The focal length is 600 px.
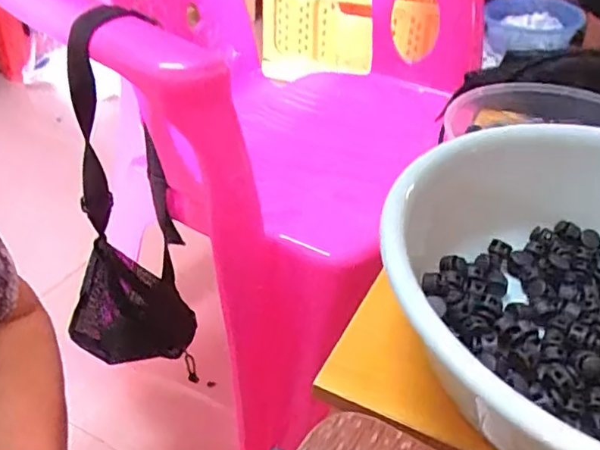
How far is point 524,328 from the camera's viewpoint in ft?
1.311

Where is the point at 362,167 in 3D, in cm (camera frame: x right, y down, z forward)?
(9.2, -8.6, 88.0)

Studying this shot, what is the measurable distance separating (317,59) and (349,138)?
97.6cm

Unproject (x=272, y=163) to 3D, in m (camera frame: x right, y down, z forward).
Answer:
(-0.045, -0.100, 0.965)

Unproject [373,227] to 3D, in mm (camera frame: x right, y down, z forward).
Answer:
(109, 4, 890)

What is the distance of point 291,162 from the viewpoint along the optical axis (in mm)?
954

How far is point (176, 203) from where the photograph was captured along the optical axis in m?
0.692

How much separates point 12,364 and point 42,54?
1580mm

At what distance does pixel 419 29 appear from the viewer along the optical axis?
184.3cm

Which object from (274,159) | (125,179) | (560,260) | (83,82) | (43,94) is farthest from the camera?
(43,94)

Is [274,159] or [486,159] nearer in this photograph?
[486,159]

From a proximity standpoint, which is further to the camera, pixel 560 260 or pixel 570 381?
pixel 560 260

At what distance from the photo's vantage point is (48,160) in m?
1.589

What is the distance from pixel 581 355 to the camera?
37.3cm

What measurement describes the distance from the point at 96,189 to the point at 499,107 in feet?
1.502

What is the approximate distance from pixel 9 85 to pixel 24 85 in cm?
5.2

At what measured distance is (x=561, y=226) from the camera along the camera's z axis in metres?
0.477

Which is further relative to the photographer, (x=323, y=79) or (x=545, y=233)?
(x=323, y=79)

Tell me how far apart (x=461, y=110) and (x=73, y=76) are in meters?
0.427

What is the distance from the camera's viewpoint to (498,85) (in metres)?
0.665

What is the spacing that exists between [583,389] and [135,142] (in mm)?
597

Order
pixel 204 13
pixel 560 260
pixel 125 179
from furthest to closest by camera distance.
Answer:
pixel 204 13
pixel 125 179
pixel 560 260

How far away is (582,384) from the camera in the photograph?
0.361m
